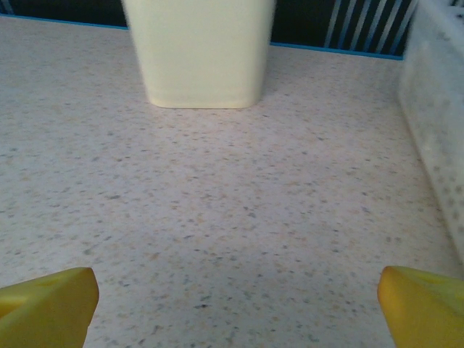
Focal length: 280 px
### In the tool frame, what's the up/down move from the current aim to the cream container at (199,51)?
(1) up 6.2 centimetres
(2) down 6.2 centimetres
1

### Align with the cream container at (199,51): left or right?
(1) right
(2) left
2

